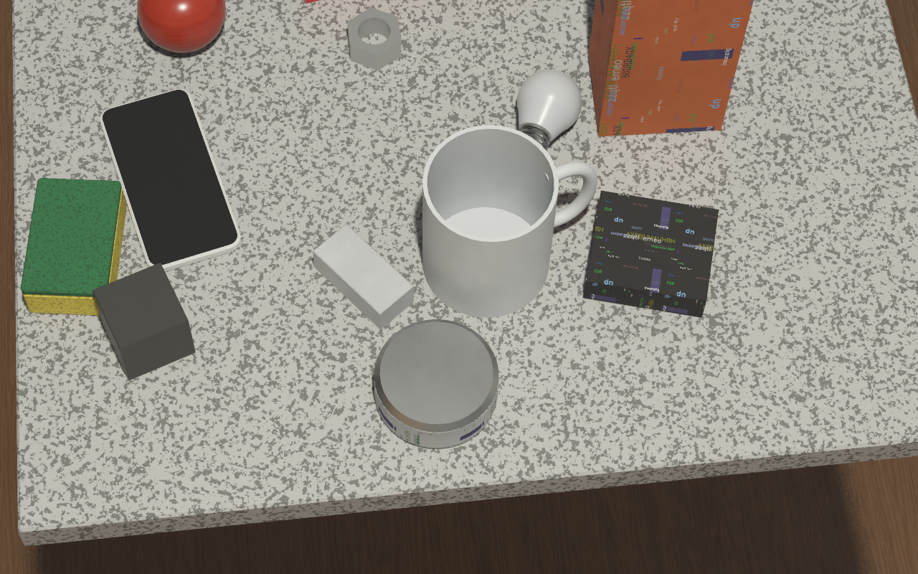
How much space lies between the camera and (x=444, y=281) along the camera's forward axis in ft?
4.48

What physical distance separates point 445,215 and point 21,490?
354mm

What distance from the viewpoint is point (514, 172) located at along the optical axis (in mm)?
1376

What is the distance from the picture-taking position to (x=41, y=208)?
4.541ft

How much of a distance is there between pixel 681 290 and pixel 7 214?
4.179 ft

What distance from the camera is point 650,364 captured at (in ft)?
4.51

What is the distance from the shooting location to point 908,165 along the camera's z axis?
1.46m

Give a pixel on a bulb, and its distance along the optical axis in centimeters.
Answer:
(548, 105), 142.4 centimeters

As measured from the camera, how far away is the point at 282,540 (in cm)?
222.9

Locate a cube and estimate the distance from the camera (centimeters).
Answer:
(144, 321), 132.7 centimeters

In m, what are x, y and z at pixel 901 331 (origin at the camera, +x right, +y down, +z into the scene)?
(0.314, 0.031, 1.390)

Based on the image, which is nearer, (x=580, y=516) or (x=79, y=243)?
(x=79, y=243)

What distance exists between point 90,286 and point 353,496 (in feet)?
0.77

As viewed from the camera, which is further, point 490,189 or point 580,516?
point 580,516

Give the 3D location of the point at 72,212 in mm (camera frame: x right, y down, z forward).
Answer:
(-273, -53, 1383)

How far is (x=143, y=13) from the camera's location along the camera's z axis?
4.768 feet

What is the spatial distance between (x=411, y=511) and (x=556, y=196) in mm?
998

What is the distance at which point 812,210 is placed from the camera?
1.44 metres

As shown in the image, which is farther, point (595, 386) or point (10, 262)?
point (10, 262)
